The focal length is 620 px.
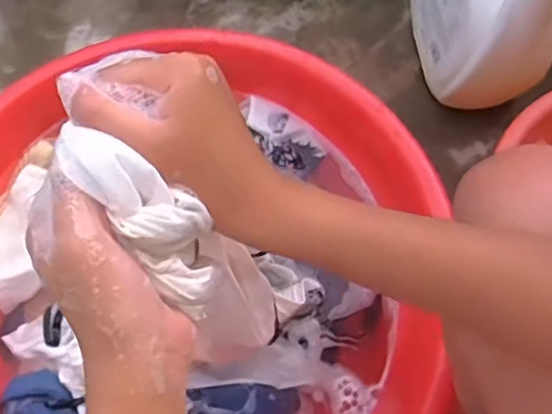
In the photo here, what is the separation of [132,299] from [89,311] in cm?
1.7

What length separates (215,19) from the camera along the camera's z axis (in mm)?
982

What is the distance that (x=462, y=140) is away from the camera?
2.882ft

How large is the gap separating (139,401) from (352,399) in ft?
1.504

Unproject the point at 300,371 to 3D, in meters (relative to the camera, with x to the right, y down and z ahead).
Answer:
(0.026, 0.182, 0.686)

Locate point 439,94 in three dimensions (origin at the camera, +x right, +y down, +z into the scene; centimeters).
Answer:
(22.7, -15.6, 87.4)

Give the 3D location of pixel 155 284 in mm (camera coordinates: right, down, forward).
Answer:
(-53, 34, 268)

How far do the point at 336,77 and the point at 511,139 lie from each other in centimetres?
23.4

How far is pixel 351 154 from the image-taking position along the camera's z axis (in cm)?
72.0

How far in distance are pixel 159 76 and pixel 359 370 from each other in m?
0.508

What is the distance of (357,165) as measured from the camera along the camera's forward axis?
72.1 centimetres

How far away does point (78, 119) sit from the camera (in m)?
0.264

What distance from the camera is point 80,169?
25.2 centimetres

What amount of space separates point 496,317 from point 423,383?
364 millimetres

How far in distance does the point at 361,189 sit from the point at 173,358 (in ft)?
1.679

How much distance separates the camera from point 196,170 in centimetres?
27.2

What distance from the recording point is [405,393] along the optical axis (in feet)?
2.131

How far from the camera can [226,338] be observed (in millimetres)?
596
